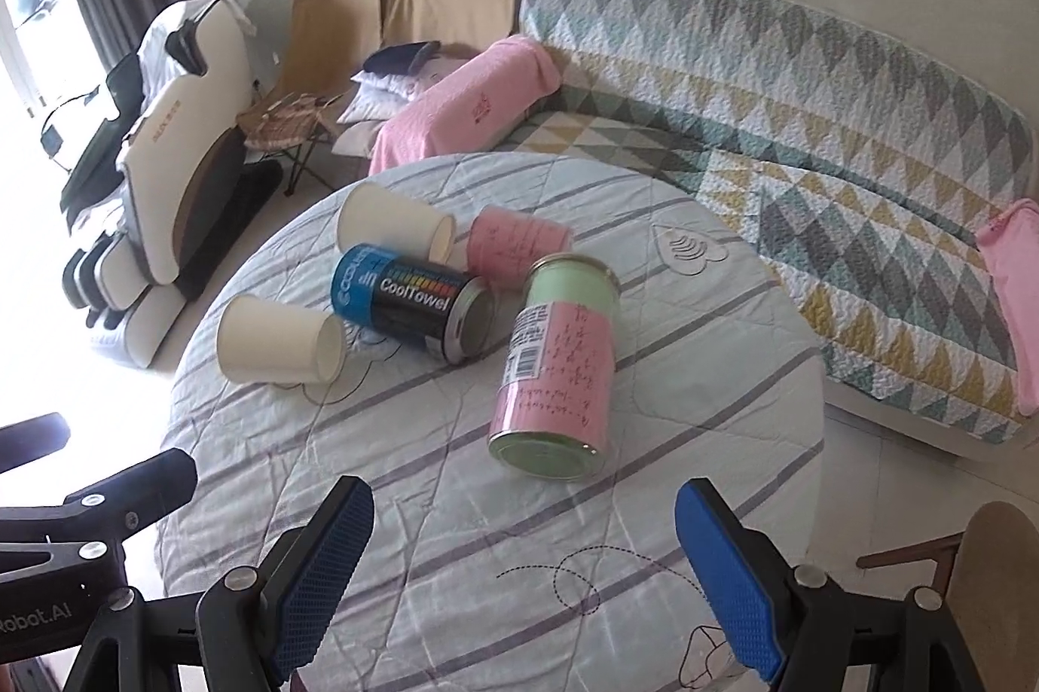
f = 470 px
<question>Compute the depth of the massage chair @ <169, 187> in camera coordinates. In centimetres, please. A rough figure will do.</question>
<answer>Its depth is about 119 cm.</answer>
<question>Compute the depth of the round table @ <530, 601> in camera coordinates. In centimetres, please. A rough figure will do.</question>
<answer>Its depth is about 24 cm.</answer>
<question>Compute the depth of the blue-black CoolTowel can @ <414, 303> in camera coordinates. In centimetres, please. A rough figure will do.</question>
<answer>Its depth is about 30 cm.</answer>
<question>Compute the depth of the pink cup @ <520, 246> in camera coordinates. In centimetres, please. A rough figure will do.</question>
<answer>Its depth is about 33 cm.</answer>
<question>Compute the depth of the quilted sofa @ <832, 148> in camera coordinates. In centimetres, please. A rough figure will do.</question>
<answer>Its depth is about 92 cm.</answer>
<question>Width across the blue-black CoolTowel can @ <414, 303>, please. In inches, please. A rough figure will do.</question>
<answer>About 2 in.</answer>
